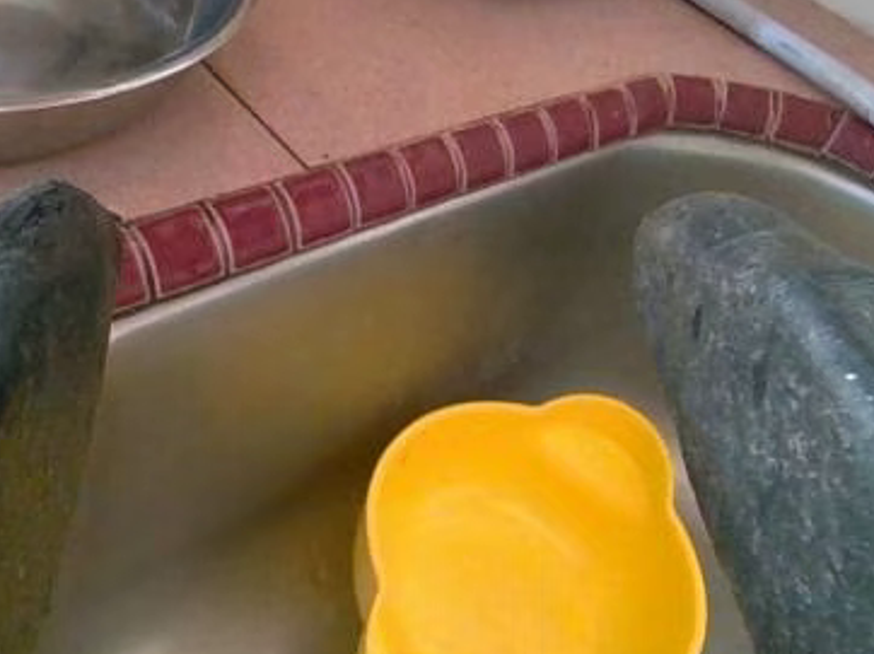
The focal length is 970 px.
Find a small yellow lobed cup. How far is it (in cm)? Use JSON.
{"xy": [532, 592], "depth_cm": 30.3}
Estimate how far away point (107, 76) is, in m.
0.265
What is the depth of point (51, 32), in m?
0.279
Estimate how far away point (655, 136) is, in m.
0.317
